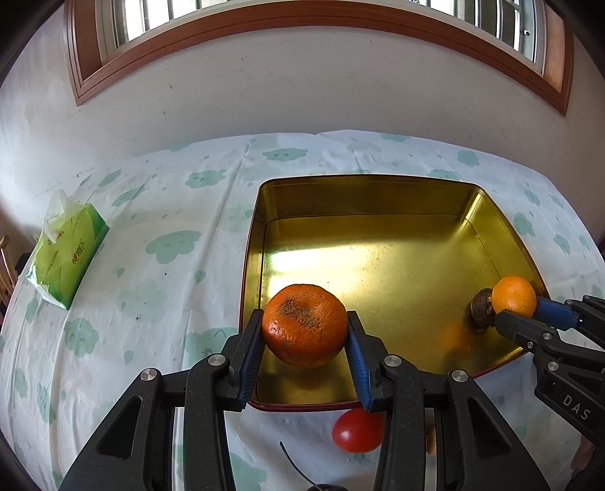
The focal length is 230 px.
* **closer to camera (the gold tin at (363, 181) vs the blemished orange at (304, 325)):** The blemished orange.
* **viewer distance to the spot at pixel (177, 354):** 14.8 cm.
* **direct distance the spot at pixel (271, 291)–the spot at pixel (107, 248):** 23.5 cm.
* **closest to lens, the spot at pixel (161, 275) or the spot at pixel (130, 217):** The spot at pixel (161, 275).
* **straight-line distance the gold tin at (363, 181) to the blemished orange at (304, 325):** 15.2 cm.
